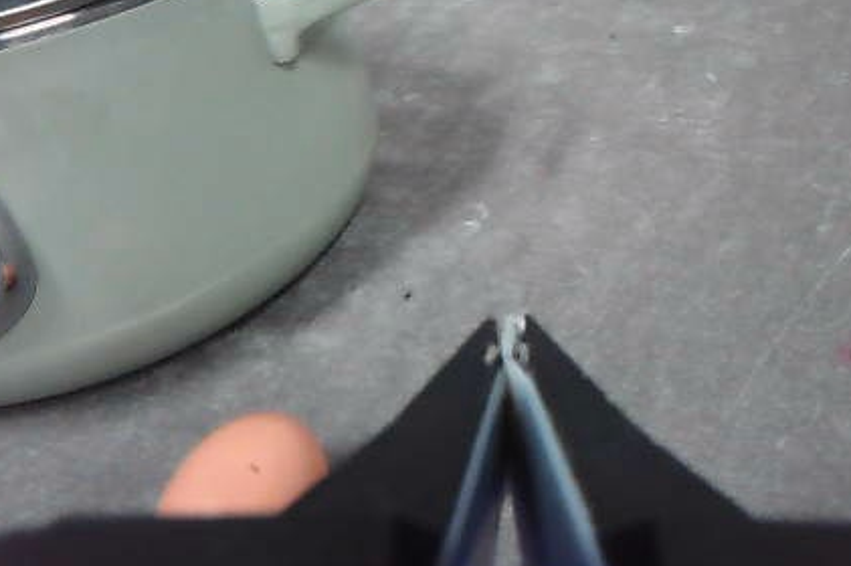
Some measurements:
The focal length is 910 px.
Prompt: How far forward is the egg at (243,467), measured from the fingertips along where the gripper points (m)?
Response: 0.078 m

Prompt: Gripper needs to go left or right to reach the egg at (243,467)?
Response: Left

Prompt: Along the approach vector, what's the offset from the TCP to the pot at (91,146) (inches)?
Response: 5.3 in

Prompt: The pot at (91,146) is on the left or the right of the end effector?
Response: Left

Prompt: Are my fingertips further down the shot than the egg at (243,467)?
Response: No

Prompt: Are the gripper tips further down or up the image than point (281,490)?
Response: Up

